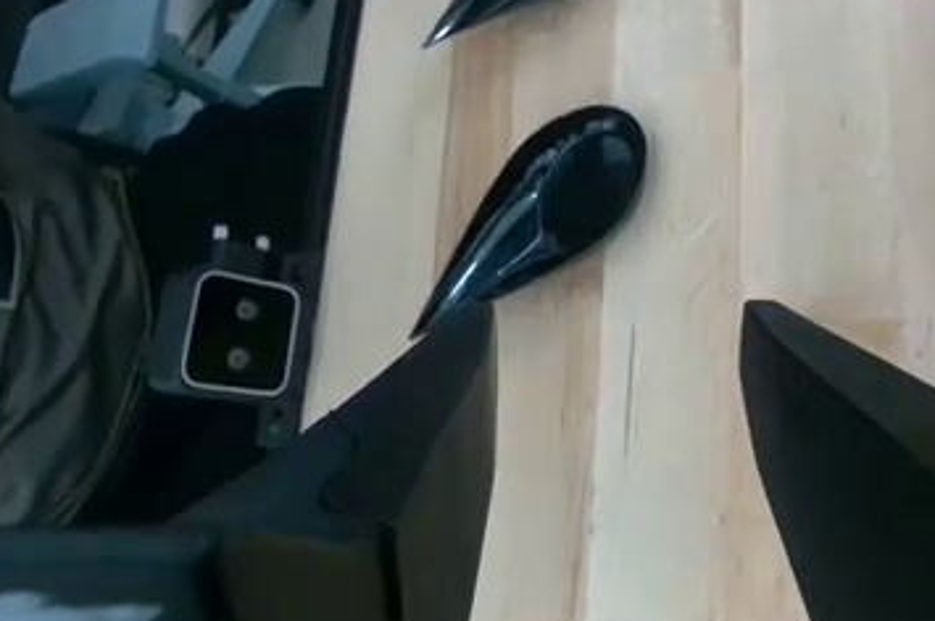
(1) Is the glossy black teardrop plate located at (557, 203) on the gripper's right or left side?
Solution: Left
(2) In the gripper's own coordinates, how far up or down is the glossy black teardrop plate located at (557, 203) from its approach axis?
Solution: Down by 39 millimeters
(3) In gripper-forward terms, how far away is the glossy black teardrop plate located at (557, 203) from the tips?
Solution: 156 millimeters
